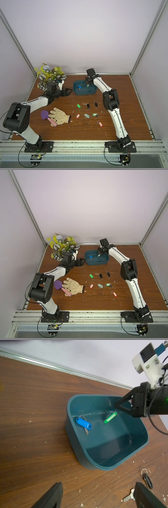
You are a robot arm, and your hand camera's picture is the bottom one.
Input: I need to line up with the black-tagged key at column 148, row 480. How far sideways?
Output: 168 millimetres to the right, approximately.
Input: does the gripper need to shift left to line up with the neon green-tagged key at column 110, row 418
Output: Nope.
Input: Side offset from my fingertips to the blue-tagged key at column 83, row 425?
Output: 37 millimetres to the left, roughly.
